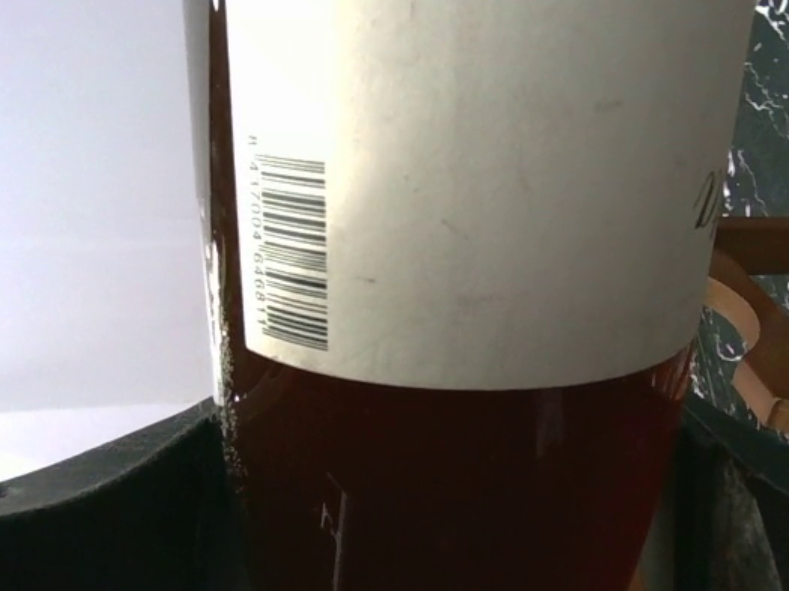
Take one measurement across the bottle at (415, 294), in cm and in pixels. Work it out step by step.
Physical span ≈ 6.4 cm
Opposite edges: (211, 294), (702, 294)
Span in pixels = 702 − 211 = 491 px
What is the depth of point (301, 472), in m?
0.084
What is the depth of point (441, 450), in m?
0.079
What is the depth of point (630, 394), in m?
0.085
